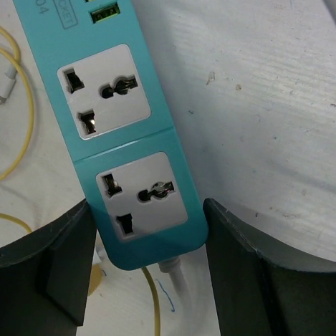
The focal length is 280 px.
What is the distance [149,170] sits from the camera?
12.3cm

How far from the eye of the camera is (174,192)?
125mm

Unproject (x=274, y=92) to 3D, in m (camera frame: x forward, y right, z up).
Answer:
(0.141, 0.052, 0.037)

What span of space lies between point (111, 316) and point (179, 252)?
0.336ft

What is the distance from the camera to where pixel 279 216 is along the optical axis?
15.1cm

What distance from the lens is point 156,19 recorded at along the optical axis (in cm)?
15.0

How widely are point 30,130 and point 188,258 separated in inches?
5.05

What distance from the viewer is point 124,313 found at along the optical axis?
7.45 inches

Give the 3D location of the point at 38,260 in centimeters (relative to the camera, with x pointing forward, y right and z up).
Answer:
(6.9, -3.3, -2.4)

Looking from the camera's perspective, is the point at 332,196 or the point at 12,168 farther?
the point at 12,168

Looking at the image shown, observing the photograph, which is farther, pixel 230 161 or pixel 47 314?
pixel 230 161

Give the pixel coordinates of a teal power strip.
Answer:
(126, 152)

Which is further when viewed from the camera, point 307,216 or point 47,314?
point 307,216

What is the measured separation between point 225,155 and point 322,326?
108 mm

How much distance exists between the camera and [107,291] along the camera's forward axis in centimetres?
19.0

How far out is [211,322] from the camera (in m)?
0.172

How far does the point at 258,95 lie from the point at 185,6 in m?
0.059

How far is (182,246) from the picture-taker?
0.126m
